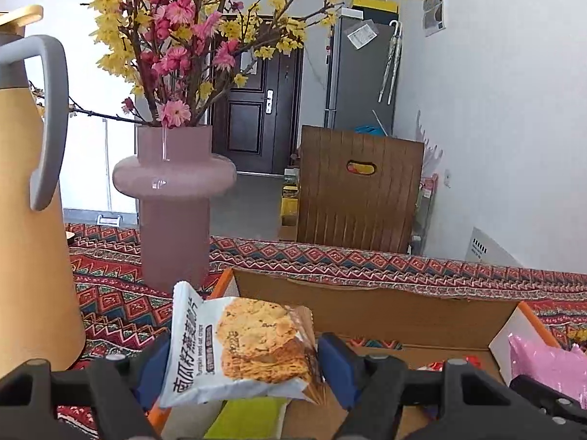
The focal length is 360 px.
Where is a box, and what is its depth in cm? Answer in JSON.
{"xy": [435, 329], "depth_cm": 34.0}
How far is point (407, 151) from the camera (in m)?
1.020
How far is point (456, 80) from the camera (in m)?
1.521
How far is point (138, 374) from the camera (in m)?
0.102
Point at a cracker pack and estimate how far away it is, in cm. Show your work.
Pixel: (232, 347)
Edges: (170, 344), (315, 339)
Size in pixels = sqrt((315 - 170)^2 + (344 - 339)^2) = 145 px
Real size ≈ 5.5 cm
Depth = focal length * real size / size in pixels = 360 * 5.5 / 145 = 13.7 cm
